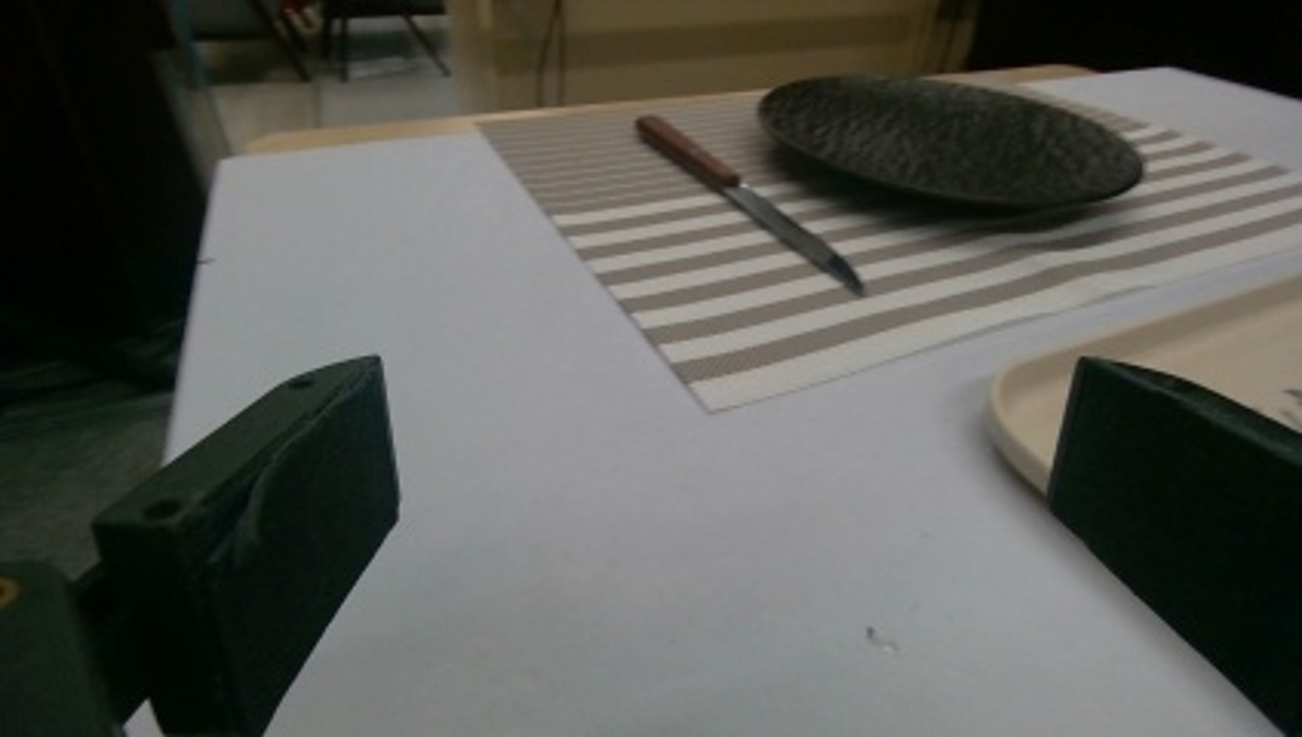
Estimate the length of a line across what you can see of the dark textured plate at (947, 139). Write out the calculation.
True size ≈ 20.1 cm
Edge pixels: (761, 119), (1141, 166)
Size in pixels = √((1141 − 761)² + (166 − 119)²) = 383 px
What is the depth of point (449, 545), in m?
0.170
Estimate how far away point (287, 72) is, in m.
2.906
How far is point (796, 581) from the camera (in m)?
0.165
